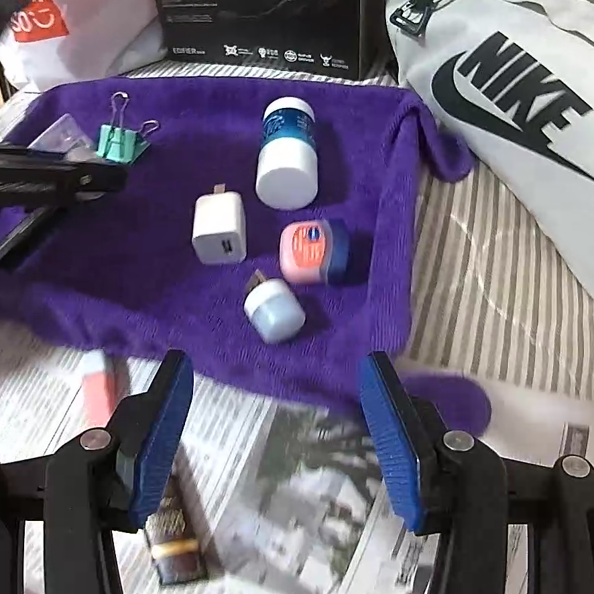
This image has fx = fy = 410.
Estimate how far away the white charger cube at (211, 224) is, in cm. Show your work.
Physical size: about 2.7 cm
Edge pixels: (193, 225), (244, 223)
Size in pixels = sqrt((244 - 193)^2 + (225 - 223)^2) = 51 px
Distance from the camera = focal length * physical size / size in pixels = 410 * 2.7 / 51 = 21.7 cm
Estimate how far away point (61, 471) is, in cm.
6.4
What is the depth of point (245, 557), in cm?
14.1
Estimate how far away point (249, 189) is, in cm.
26.3
